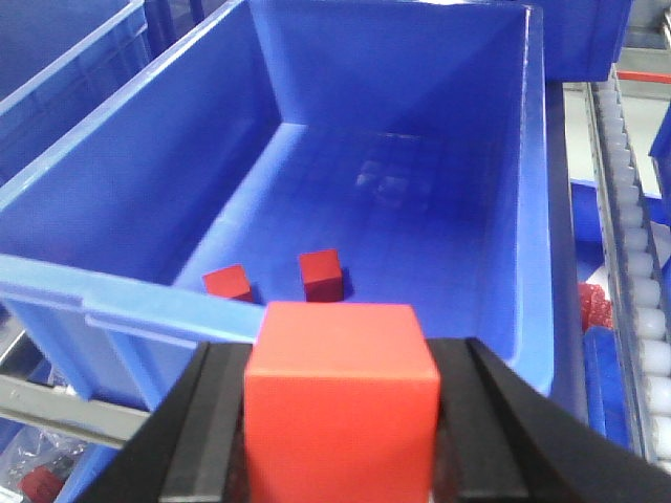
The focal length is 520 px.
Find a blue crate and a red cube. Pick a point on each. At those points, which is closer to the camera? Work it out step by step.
Blue crate: at (419, 116), depth ~ 67.1 cm
Red cube: at (341, 402), depth ~ 8.5 cm
Depths: 8.5 < 67.1
Closer: red cube
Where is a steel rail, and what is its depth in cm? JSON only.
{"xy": [63, 414], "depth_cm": 41.8}
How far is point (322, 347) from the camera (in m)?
0.092
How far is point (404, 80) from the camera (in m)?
0.648
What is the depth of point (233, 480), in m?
0.075
